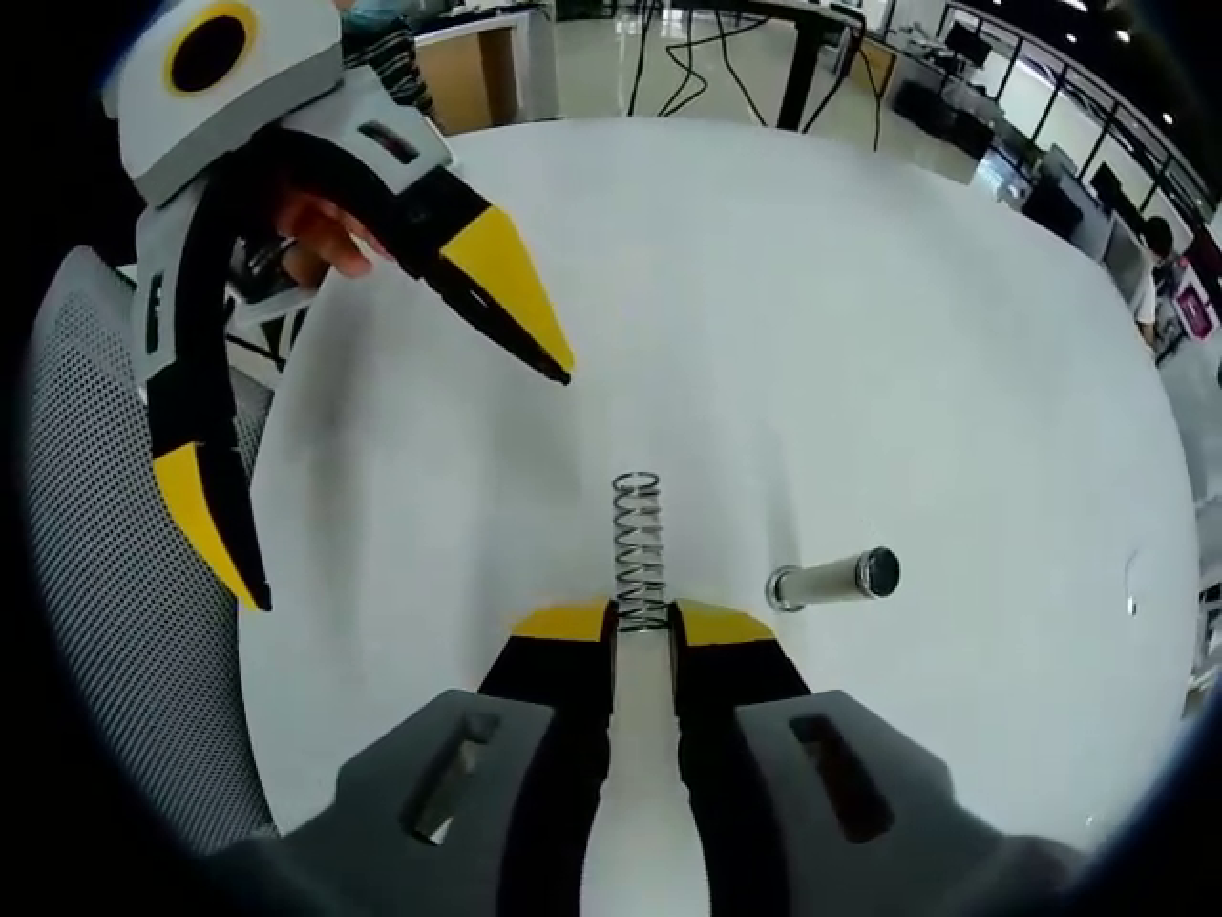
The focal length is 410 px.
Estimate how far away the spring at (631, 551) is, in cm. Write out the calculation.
Actual size ≈ 1.6 cm
Endpoints: (615, 552), (661, 550)
Size in pixels = √((661 - 615)² + (552 - 550)²) = 46 px
Depth = focal length × actual size / size in pixels = 410 × 1.6 / 46 = 14.3 cm
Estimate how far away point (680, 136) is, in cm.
27.1
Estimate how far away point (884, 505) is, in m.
0.148
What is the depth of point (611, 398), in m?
0.165
